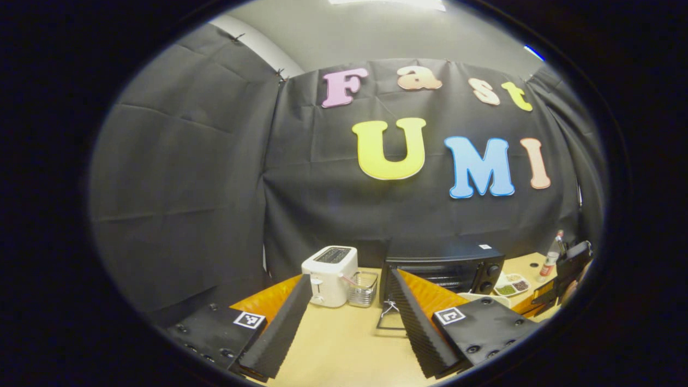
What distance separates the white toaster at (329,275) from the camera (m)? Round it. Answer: Roughly 0.42 metres.
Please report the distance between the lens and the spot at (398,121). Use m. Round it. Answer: It's about 0.78 metres away.
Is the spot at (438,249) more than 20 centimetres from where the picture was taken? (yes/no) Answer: yes
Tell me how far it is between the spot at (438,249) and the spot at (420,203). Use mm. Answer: Roughly 310 millimetres.
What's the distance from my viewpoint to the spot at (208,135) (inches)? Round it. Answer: Its depth is about 22 inches.
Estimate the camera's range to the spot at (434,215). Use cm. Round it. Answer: Somewhere near 68 centimetres.
